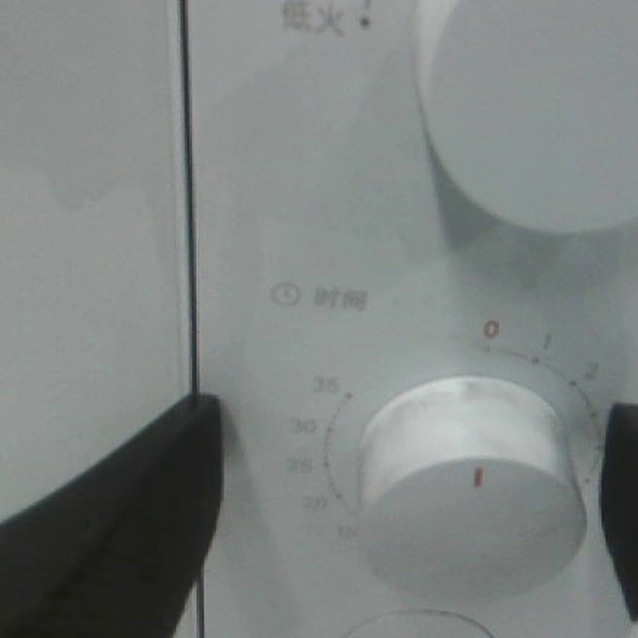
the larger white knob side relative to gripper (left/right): right
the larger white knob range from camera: 7.8 centimetres
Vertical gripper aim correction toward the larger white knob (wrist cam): up
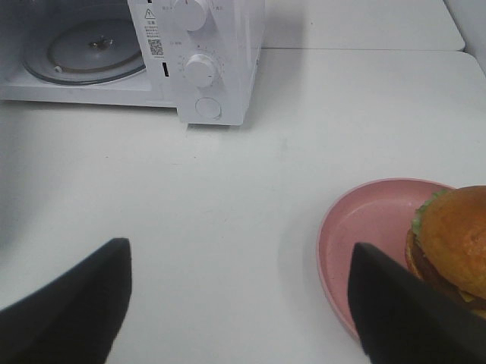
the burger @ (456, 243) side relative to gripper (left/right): right
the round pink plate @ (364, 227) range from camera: 41.1 centimetres
